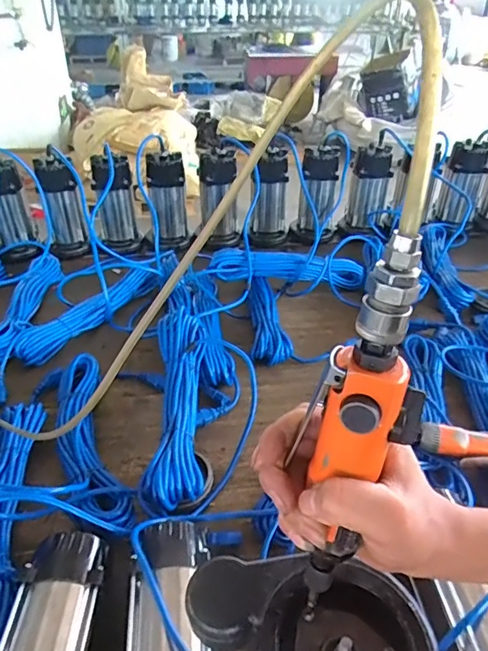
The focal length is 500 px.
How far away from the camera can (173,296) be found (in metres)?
1.043

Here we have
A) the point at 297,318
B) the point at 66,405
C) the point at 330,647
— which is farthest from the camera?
the point at 297,318

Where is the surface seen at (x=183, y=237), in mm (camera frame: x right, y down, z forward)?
(-159, -230, 1299)

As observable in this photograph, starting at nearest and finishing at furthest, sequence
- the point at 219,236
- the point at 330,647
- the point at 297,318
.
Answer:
the point at 330,647 → the point at 297,318 → the point at 219,236

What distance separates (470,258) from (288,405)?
0.848 metres

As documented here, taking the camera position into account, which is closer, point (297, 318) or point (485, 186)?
point (297, 318)

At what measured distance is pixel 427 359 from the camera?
877mm

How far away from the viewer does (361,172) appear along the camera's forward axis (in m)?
1.276

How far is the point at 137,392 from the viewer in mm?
870

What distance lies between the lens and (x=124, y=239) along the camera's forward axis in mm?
1276

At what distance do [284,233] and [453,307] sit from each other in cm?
47.6

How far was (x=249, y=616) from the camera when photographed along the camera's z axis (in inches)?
13.67

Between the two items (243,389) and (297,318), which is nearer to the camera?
(243,389)

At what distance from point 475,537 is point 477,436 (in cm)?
42.9

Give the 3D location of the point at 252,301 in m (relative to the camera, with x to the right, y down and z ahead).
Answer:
(0.018, -0.049, 1.036)

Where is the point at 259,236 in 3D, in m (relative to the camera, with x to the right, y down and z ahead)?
(0.042, -0.235, 1.312)

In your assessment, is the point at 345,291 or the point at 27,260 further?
the point at 27,260

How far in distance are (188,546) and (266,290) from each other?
23.57 inches

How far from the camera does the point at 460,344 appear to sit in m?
0.915

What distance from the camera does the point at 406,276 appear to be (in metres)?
0.213

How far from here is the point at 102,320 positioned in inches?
40.06

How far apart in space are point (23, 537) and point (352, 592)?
46.5 cm

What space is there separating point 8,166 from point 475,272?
1159mm
